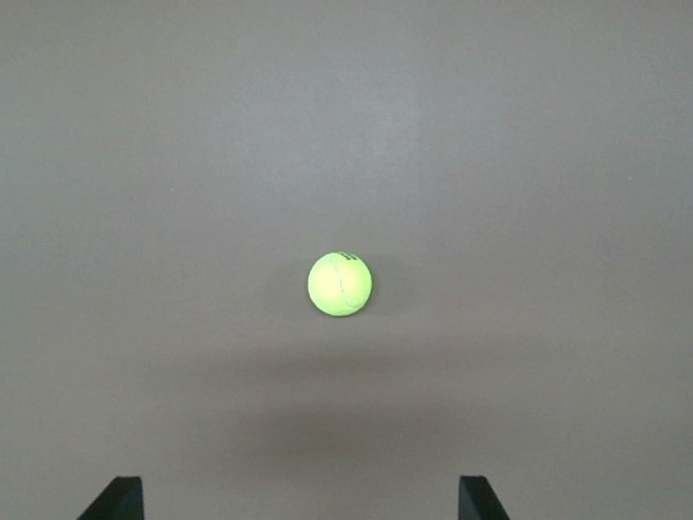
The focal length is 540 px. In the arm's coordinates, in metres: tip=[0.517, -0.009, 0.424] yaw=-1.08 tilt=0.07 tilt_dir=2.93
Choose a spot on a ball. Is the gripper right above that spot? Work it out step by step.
Ball: at (339, 284)
Spot straight below the gripper: (343, 291)
Gap right in the image ≈ -0.004 m
Gap up in the image ≈ 0.008 m
Image right, in the arm's axes = (cos(yaw), sin(yaw)) = (cos(-1.08), sin(-1.08)) = (0.471, -0.882)
Image up, in the arm's axes = (-sin(yaw), cos(yaw)) = (0.882, 0.471)
Move = gap right × image right + gap up × image up = -0.004 × (0.471, -0.882) + 0.008 × (0.882, 0.471) = (0.005, 0.007) m
New position = tip + move = (0.517, -0.009) + (0.005, 0.007) = (0.522, -0.002) m
Length of the move = √(0.005² + 0.007²) = 0.009 m
Lined up (within 0.02 m)? 0.009 < 0.02, so yes
